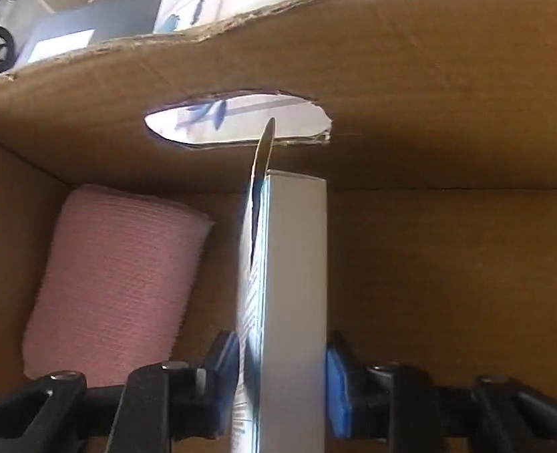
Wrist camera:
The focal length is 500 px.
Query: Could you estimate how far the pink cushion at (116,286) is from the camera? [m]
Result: roughly 0.229 metres
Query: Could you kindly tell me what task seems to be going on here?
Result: Moving an item into or out of a container
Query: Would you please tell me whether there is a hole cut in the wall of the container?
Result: Yes, there is.
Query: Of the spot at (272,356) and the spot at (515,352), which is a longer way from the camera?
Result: the spot at (515,352)
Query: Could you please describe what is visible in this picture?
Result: A gripper with dark fingers is holding a slim, pale box upright, with its flap sticking up, over the inside of a brown cardboard box. A pink, textured, soft-looking item lies in the left part of the cardboard box. The cardboard wall has an oval handle hole, and a few other things can be partly seen beyond it.
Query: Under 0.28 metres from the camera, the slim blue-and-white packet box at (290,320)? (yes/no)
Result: yes
